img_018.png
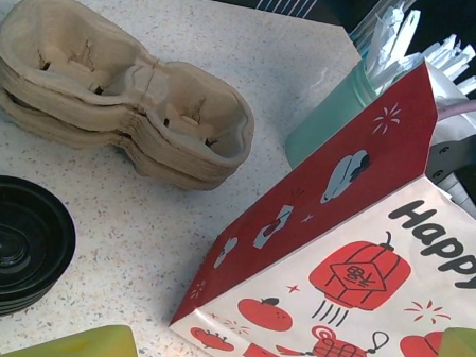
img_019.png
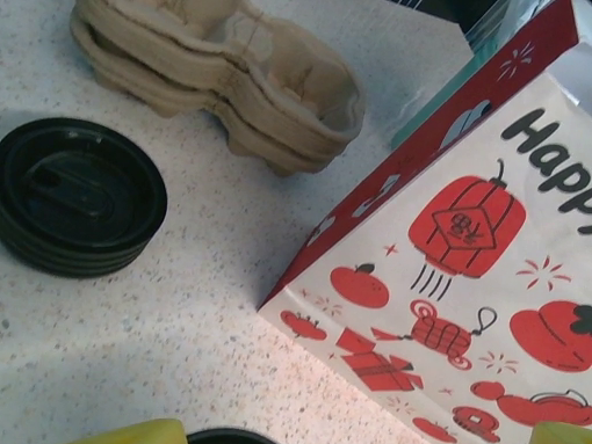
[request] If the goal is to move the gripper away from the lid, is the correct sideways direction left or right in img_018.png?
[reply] Right.
